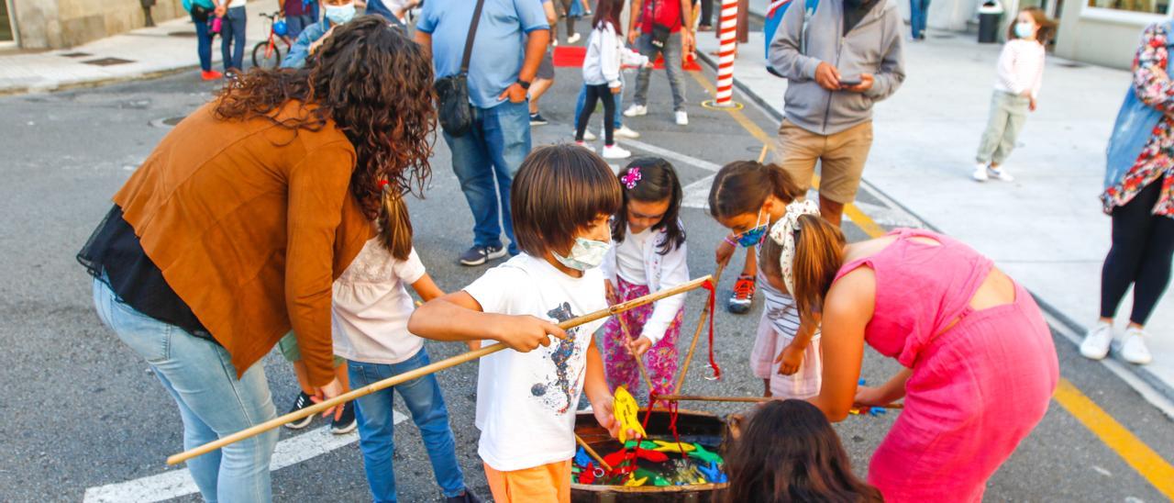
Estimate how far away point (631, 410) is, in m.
2.534
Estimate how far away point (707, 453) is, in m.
3.209
